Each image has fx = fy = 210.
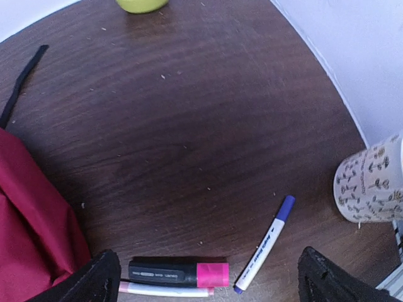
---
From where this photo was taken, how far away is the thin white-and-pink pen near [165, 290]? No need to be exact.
19cm

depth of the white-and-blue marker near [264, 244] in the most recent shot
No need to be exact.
21cm

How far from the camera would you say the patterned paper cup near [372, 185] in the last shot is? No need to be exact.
16cm

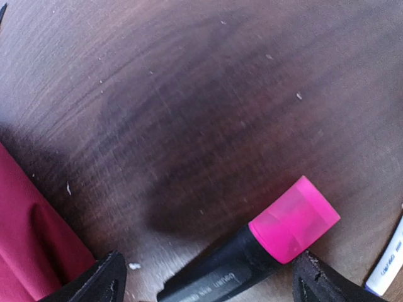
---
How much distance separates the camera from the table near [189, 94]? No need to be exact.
10cm

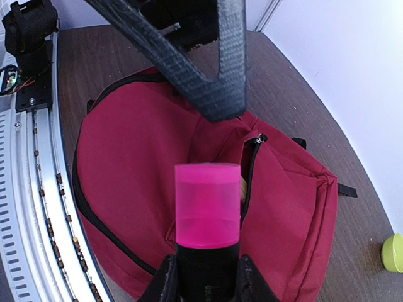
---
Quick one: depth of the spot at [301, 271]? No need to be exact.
26cm

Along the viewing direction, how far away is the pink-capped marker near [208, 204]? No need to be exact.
8cm

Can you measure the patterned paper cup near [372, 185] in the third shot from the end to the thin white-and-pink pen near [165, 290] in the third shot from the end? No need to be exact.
23cm

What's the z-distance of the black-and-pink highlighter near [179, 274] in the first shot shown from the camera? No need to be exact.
19cm

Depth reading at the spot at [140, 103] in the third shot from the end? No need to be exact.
26cm

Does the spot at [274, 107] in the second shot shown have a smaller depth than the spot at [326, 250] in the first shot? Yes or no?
Yes

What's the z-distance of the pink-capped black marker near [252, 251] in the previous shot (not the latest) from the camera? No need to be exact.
8cm

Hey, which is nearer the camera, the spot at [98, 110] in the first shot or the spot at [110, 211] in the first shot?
The spot at [110, 211] in the first shot

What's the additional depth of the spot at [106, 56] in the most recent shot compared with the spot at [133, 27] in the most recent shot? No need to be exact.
32cm

